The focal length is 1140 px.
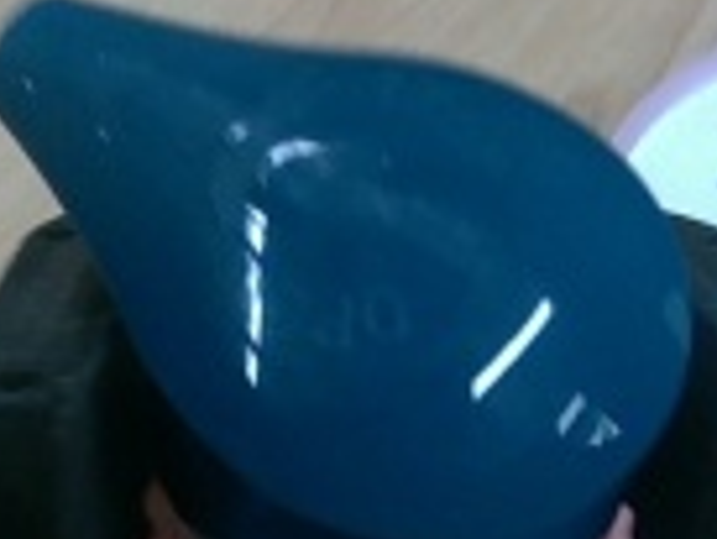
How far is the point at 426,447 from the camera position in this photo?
7.6 cm

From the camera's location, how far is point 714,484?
8.8cm

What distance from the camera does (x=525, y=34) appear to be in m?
0.270

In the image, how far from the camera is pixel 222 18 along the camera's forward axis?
26.5 cm

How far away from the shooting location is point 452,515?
0.077 metres

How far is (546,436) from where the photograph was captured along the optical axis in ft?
0.255

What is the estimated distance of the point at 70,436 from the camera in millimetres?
75
